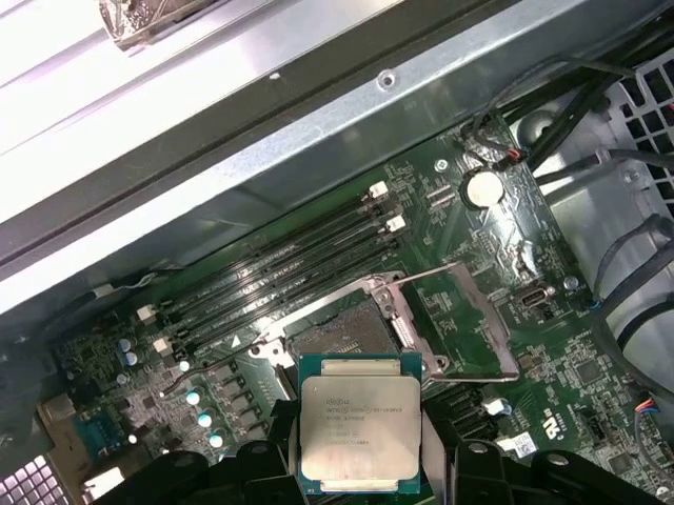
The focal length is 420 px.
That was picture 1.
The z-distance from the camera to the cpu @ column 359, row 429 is 145 mm.
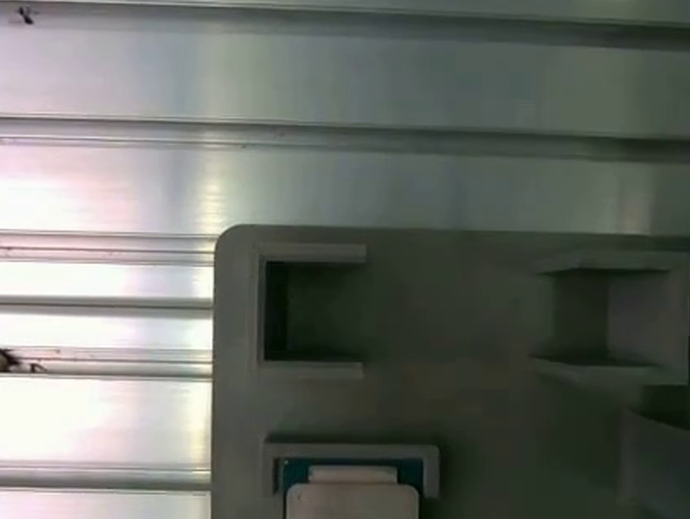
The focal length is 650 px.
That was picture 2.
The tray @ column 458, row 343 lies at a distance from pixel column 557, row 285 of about 39 mm.
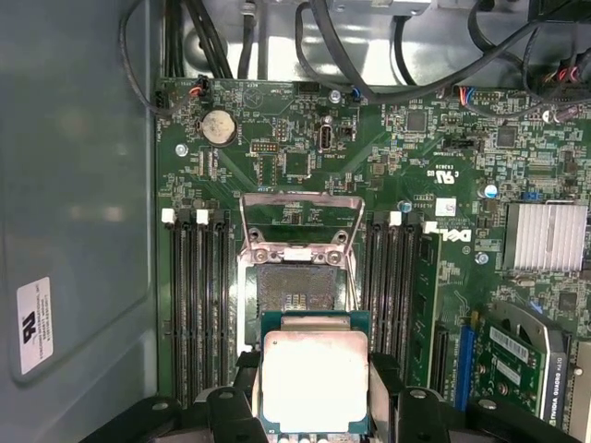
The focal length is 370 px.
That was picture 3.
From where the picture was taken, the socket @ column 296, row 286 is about 238 mm away.
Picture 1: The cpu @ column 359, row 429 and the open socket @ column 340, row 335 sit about 102 mm from each other.
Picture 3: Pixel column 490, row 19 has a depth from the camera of 238 mm.
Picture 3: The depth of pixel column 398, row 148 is 232 mm.
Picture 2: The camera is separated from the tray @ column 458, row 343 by 221 mm.
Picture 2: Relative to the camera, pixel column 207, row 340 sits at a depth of 222 mm.
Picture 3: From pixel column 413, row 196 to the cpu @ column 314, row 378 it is 140 mm.
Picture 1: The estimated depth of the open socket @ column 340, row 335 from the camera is 246 mm.
